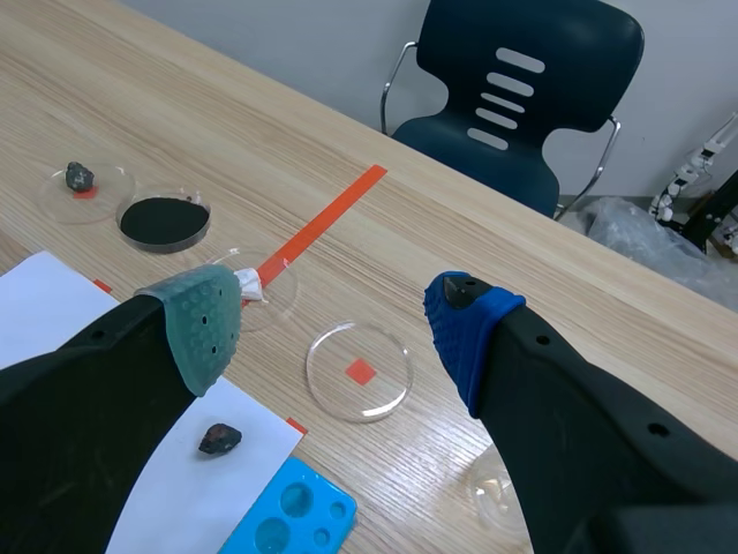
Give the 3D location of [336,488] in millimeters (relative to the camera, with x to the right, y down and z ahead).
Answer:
(-29, 154, 322)

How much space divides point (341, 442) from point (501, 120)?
3.204ft

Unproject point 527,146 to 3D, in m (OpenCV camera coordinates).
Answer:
(0.375, -0.317, 1.113)

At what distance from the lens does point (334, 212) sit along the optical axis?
50.3 centimetres

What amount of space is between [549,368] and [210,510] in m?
0.30

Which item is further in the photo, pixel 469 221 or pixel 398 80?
pixel 398 80

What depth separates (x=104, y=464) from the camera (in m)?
0.09

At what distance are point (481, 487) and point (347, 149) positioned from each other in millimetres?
413

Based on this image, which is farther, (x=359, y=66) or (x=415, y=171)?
(x=359, y=66)

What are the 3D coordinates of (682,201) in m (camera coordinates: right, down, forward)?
(1.126, -0.268, 1.641)

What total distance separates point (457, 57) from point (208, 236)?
778 mm

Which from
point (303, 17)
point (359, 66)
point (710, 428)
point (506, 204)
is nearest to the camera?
point (710, 428)

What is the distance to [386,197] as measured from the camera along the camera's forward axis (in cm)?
53.2

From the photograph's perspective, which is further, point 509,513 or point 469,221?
point 469,221

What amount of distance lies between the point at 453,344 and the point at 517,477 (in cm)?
3.6

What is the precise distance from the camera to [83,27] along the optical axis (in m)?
0.65

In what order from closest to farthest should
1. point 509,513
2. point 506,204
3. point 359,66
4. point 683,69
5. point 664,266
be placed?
1. point 509,513
2. point 506,204
3. point 359,66
4. point 683,69
5. point 664,266

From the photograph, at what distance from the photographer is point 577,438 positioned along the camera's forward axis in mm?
78

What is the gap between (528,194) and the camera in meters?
1.06

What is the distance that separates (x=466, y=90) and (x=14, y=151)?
35.46 inches

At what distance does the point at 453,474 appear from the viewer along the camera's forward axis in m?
0.35

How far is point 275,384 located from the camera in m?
0.37

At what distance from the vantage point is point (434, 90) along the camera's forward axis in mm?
1192
